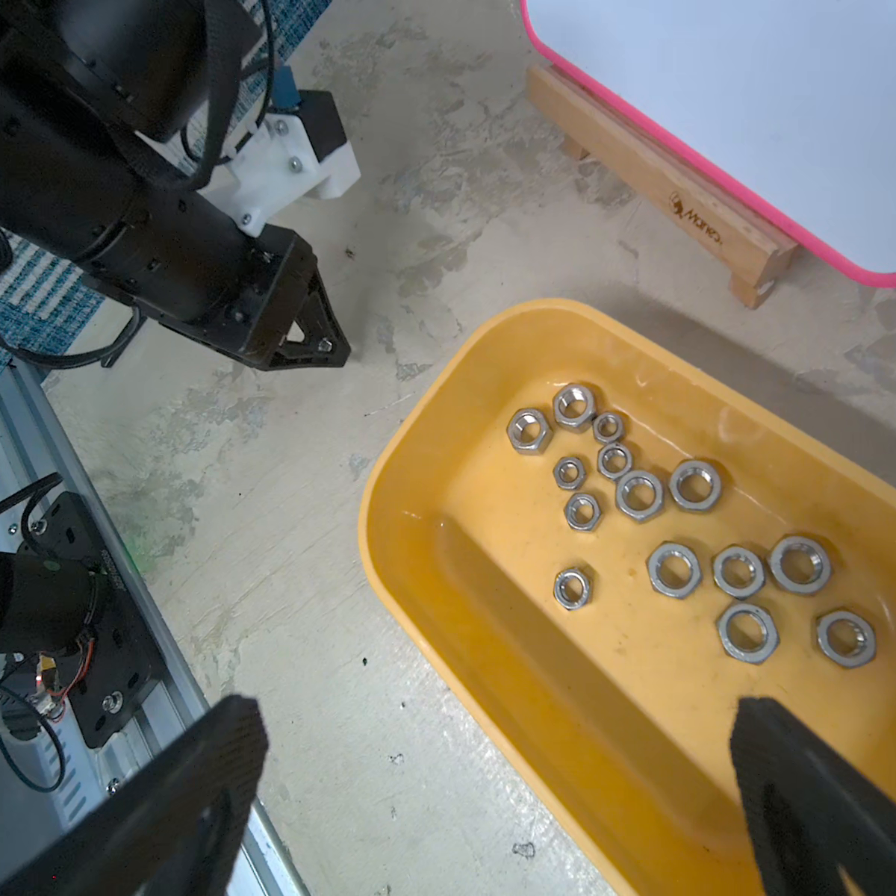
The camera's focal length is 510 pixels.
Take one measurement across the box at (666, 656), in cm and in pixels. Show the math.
Actual span ≈ 16.6 cm
Edges: (561, 826), (805, 433)
Apparent span = √((805 − 561)² + (826 − 433)²) = 463 px
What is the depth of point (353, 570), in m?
0.329
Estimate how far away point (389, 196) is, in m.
0.417
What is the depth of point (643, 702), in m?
0.246
